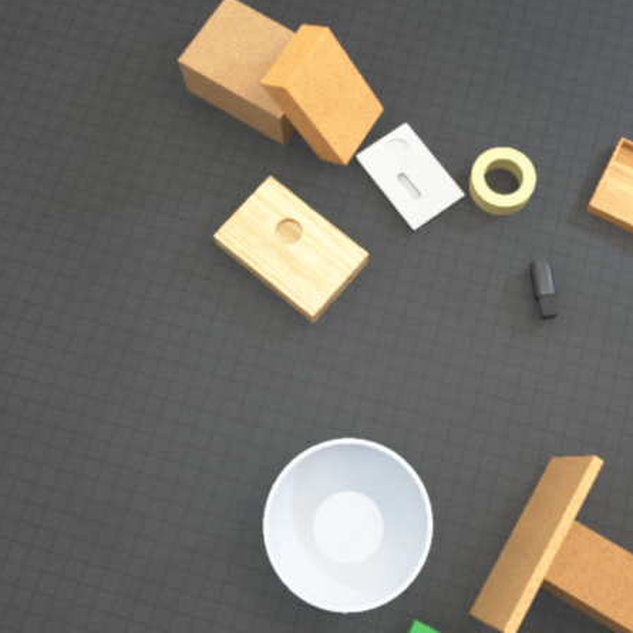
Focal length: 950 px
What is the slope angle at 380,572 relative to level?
About 57°
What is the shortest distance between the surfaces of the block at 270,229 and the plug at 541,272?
About 13cm
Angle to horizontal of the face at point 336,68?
About 56°
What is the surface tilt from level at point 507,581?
About 78°
